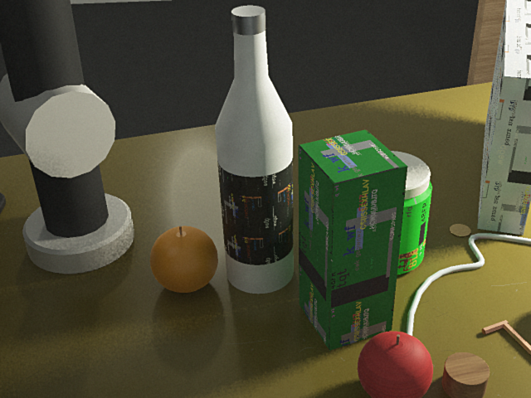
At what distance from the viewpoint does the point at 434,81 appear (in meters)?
2.869

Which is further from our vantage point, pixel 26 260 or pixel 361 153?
pixel 26 260

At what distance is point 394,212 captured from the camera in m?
0.616

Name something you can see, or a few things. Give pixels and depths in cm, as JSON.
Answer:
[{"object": "box", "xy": [349, 235], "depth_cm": 60.9}]

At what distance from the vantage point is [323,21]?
137.96 inches

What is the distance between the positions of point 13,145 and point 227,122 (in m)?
2.067

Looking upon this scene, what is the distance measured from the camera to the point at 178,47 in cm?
327.3

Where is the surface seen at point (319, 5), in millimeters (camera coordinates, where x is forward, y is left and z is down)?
(3721, -292, -1041)

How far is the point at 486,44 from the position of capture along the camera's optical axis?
226.2cm

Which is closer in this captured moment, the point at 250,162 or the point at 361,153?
the point at 361,153

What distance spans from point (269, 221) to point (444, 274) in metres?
0.214

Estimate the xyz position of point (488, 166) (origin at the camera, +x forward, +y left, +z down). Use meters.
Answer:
(0.789, -0.254, -0.037)

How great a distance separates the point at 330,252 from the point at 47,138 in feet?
1.011

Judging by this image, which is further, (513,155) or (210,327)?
(513,155)

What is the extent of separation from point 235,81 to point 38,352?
1.090 feet

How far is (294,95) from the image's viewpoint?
2.798 m

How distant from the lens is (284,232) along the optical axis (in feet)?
2.370

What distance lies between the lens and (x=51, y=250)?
0.774 metres
